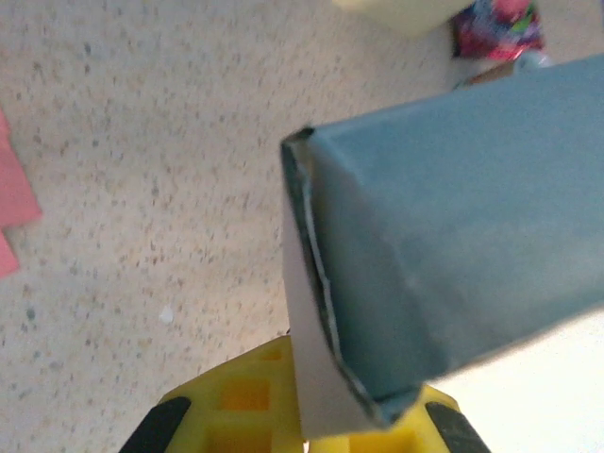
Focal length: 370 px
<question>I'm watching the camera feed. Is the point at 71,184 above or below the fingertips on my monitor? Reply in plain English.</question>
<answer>The point at 71,184 appears above the fingertips in the 2D image.</answer>
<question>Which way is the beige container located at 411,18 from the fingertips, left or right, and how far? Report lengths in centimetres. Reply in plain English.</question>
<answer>With respect to the gripper tips, the lateral displacement of the beige container located at 411,18 is 8 cm to the right.</answer>
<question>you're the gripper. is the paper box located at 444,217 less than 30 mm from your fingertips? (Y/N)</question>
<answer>N</answer>
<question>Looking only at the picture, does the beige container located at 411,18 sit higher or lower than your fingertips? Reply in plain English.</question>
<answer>In the picture, the beige container located at 411,18 appears higher than the fingertips.</answer>
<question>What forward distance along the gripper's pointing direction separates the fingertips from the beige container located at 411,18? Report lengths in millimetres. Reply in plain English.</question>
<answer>To be level with the beige container located at 411,18, the gripper must still advance 273 mm.</answer>
